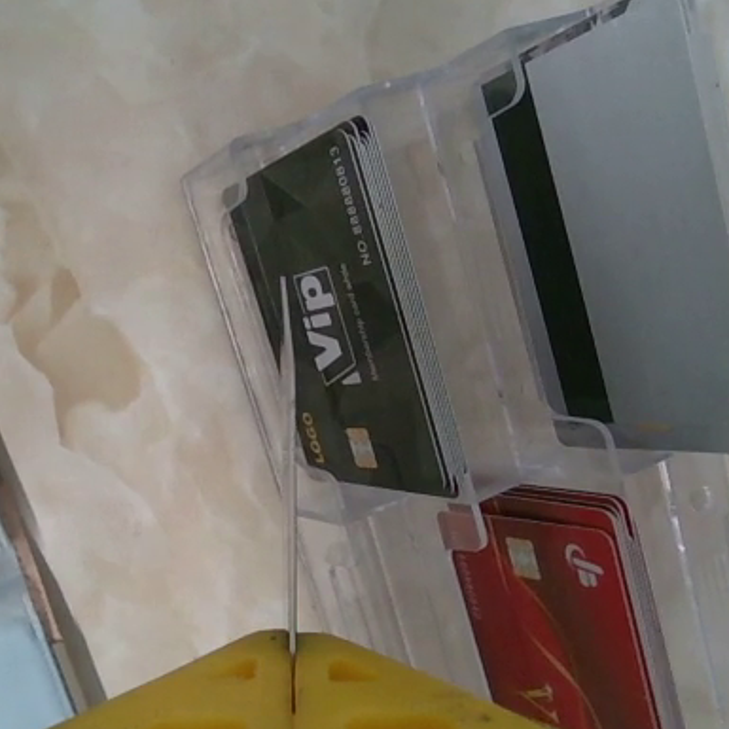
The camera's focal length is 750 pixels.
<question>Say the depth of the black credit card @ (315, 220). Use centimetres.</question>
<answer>About 17.8 centimetres.</answer>
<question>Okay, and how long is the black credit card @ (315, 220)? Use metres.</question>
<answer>About 0.086 metres.</answer>
